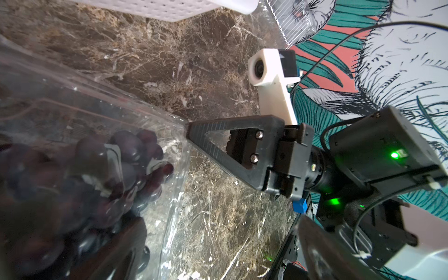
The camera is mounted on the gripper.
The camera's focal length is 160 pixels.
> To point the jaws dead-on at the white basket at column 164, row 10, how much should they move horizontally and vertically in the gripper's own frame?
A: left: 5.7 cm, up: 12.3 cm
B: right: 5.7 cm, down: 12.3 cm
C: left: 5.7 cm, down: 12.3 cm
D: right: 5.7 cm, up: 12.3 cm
A
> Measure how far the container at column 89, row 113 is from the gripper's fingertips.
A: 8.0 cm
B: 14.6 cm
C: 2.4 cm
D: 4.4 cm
B
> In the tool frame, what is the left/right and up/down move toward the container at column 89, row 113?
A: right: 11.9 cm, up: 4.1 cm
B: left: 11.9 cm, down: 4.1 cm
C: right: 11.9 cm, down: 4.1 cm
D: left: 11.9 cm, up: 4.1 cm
D
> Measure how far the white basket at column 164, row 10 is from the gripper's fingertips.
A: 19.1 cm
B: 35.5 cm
A
